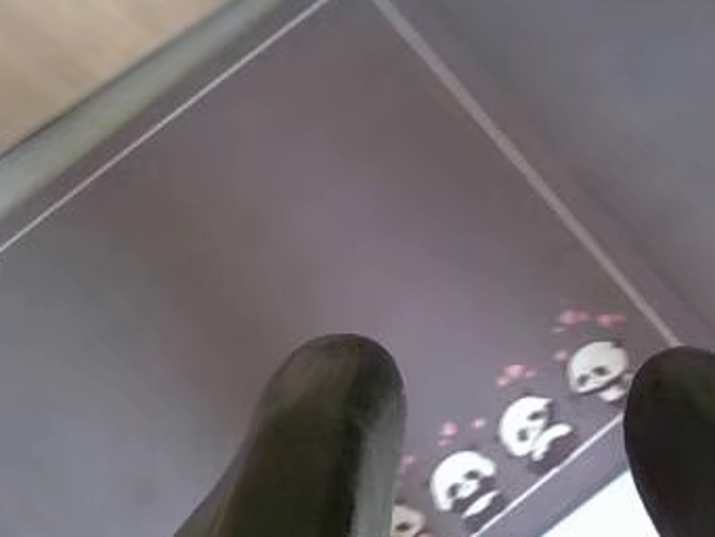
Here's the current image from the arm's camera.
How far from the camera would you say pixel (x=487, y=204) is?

Approx. 67.2cm.

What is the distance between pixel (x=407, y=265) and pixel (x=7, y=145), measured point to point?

Approx. 34.0cm.

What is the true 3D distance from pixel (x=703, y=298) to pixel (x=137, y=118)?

Approx. 47.9cm.

